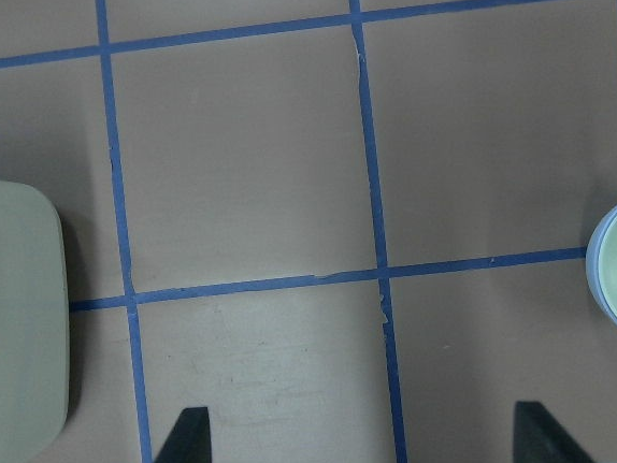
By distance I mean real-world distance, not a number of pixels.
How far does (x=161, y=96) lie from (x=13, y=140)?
0.151m

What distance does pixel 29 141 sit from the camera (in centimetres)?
48.7

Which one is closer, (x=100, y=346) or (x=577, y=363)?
(x=577, y=363)

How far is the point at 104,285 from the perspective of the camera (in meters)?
0.481

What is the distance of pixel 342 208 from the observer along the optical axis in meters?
0.467

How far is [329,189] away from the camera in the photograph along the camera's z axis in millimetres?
468

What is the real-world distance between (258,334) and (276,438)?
10.0 centimetres

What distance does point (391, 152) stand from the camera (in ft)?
1.521

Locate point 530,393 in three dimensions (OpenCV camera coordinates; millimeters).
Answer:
(205, 150, 454)

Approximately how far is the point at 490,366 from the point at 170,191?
0.342 m

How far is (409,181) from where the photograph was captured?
0.463 meters

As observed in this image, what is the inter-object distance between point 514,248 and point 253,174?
9.94 inches

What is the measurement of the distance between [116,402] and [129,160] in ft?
0.761

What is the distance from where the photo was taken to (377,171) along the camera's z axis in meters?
0.465

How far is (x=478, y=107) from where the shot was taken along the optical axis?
0.458 meters

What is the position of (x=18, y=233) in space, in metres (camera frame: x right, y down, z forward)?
(-0.237, 0.002, 0.413)

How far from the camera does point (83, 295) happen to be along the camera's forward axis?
0.482m

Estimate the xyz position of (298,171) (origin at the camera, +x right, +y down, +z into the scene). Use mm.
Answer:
(-10, -57, 470)

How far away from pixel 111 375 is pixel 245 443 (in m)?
0.144

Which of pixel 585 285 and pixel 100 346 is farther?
pixel 100 346
